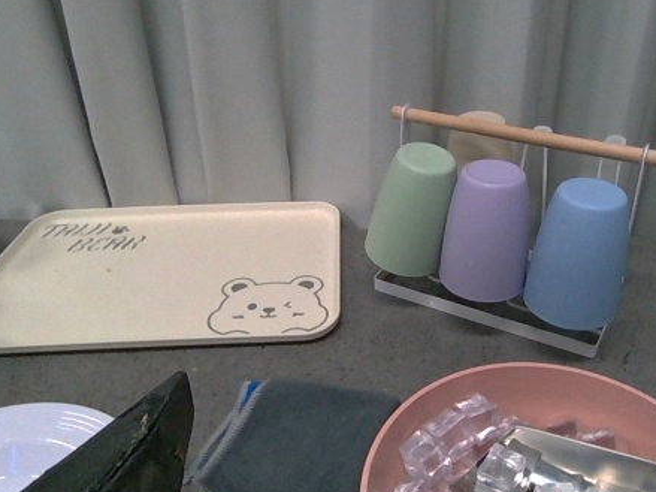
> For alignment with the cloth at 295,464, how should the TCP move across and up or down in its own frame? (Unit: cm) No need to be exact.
7 cm to the left and 27 cm down
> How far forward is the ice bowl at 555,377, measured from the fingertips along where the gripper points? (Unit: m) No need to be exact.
0.21 m
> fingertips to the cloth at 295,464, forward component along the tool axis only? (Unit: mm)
212 mm
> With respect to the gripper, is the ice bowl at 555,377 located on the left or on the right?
right
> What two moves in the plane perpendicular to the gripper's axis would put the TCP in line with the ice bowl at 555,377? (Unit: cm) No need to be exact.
11 cm to the right and 19 cm down
